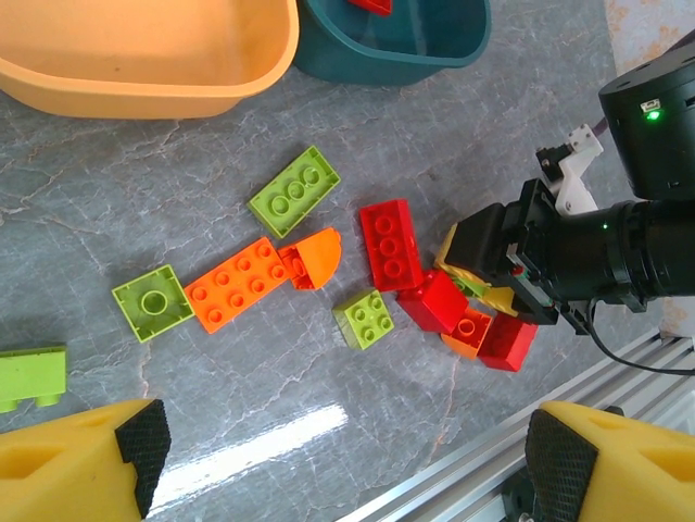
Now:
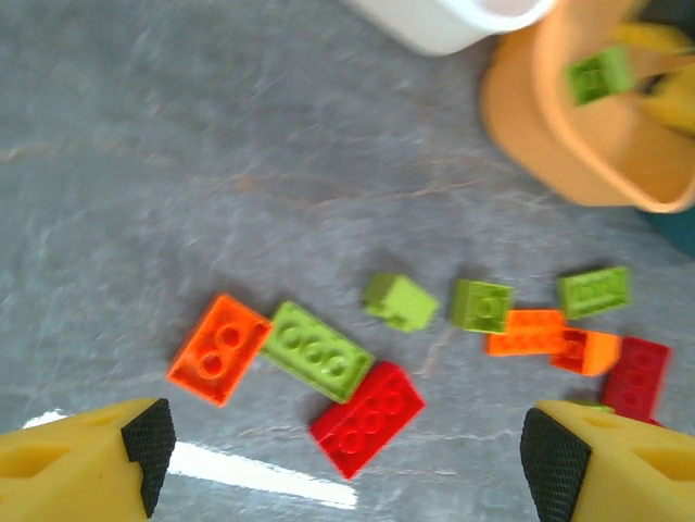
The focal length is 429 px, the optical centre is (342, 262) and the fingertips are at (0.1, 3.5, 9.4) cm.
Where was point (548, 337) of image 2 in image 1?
[267, 272]
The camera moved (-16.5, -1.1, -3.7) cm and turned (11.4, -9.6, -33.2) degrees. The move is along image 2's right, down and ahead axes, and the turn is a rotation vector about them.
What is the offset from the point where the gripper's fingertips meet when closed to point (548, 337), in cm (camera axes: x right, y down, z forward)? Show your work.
Same point in image 1: (267, 272)
Lens distortion: small
With the camera's turn undone = (267, 272) rotated by (-11.4, 9.6, 33.2) degrees = (318, 331)
Disparity in x = 318 - 548 = -230 px
Pixels from centre = 318 - 342 = -24 px
Depth = (focal length · move right - pixels from centre · move ahead) / disparity = (429 · (-16.5) - (-24) · (-3.7)) / (-230) = (-7078.5 - 88.8) / (-230) = -7167.3 / (-230) = 31.2 cm
Right of the camera ≈ 15.2 cm
Down from the camera ≈ 5.5 cm
Offset = (right, down, depth) - fingertips = (15.2, 5.5, 31.2) - (0.1, 3.5, 9.4) = (15.1, 2.0, 21.8) cm
Between the fingers? no
